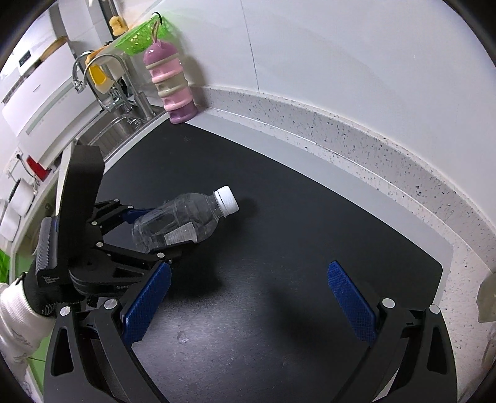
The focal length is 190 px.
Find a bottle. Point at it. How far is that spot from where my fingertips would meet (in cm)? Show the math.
Where the fingertips would meet: at (251, 263), depth: about 12.9 cm
Bottle: at (190, 217), depth: about 19.6 cm
Forward = object depth - fingertip depth = 19.6 - 12.9 = 6.7 cm
Right of the fingertips: about -6.5 cm
Down from the fingertips: about -2.9 cm
Straight-line distance = sqrt(forward^2 + right^2 + down^2) = sqrt(6.7^2 + (-6.5)^2 + (-2.9)^2) = 9.8 cm
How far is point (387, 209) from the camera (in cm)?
20.7
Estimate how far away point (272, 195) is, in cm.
25.0
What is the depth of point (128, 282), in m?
0.118
